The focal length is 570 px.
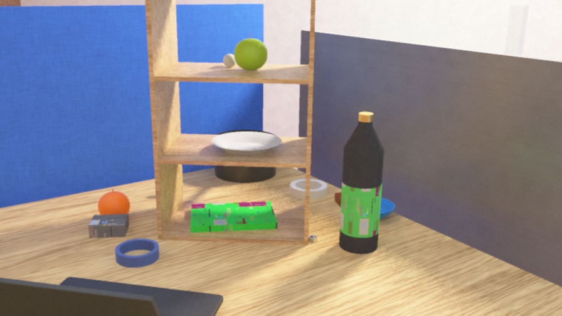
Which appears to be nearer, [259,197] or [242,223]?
[242,223]

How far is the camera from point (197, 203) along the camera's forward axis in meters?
1.525

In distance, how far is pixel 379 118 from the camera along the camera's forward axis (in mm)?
1684

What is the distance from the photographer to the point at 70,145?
162.3 cm

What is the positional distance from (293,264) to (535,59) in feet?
2.284

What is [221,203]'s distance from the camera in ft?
4.869

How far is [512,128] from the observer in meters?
1.331

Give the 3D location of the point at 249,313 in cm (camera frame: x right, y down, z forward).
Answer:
(-5.7, 28.4, 104.0)

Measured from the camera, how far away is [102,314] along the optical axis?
0.785 metres

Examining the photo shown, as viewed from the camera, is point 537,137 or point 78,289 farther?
point 537,137

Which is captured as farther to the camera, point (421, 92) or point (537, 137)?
point (421, 92)

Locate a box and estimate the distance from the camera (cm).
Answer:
[108,226], 133.0 cm

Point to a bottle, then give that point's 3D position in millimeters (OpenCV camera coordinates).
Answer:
(361,189), at (174, 67, 1230)

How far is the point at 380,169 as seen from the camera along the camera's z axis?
1.233m

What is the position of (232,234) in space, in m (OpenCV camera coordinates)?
(-0.114, 0.179, 1.343)

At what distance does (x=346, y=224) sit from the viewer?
127.0 centimetres

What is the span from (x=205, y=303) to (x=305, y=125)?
103.8 cm

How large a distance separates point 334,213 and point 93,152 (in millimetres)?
727

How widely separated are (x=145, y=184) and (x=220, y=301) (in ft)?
2.355
